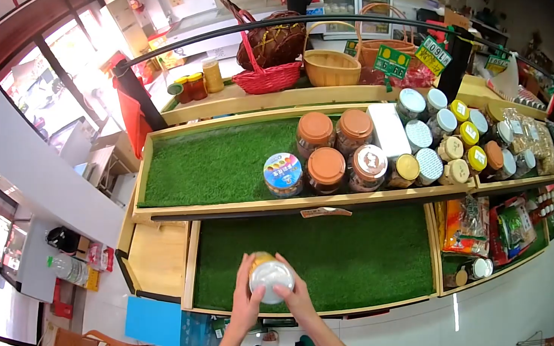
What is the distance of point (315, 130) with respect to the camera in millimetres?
634

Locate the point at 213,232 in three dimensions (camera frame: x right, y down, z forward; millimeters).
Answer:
(-296, 279, 1042)

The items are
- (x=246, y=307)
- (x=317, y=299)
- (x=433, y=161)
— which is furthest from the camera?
(x=317, y=299)

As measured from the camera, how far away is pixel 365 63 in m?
0.852

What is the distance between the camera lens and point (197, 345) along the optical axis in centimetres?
91.6

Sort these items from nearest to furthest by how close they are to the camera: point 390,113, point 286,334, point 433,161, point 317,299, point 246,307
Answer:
1. point 246,307
2. point 433,161
3. point 390,113
4. point 317,299
5. point 286,334

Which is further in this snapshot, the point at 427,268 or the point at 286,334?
the point at 286,334

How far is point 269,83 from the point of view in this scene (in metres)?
0.787

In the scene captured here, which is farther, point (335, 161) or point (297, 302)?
point (335, 161)

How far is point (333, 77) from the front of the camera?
0.793 m

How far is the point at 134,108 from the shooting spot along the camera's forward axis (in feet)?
2.180

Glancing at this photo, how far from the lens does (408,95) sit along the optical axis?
609mm

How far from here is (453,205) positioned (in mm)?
884

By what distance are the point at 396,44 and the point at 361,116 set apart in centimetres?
61.6

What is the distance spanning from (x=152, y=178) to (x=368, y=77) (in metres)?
0.943

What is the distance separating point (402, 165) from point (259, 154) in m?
0.444

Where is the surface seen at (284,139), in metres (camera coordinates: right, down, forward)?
(0.026, -0.113, 0.772)

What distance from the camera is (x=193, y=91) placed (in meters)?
1.002

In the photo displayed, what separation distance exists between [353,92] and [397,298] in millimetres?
880

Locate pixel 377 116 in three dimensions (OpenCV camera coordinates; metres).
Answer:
(0.309, -0.176, 0.653)

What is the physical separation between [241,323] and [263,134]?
0.589 m

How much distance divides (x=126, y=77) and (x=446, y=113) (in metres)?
1.044
